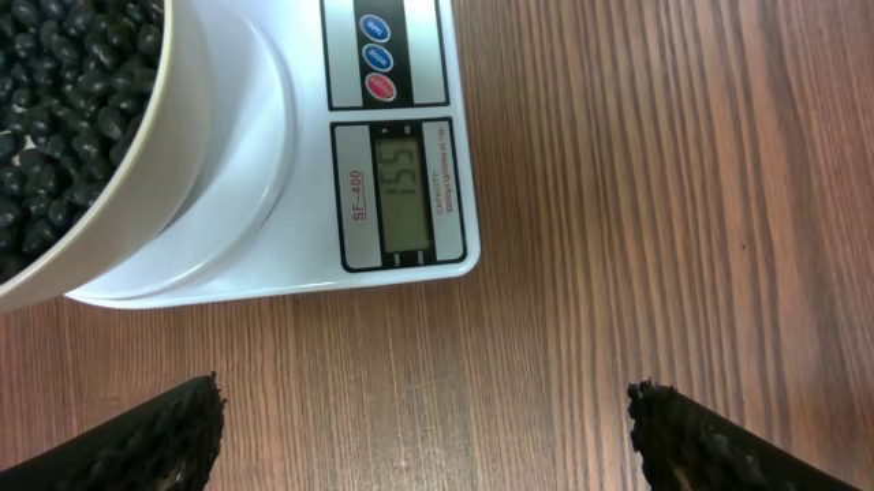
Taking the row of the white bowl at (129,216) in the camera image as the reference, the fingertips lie below it.
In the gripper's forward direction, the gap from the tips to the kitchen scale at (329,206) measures 11.2 centimeters.
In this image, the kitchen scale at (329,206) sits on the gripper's left.
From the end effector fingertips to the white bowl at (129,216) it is 10.3 centimeters.
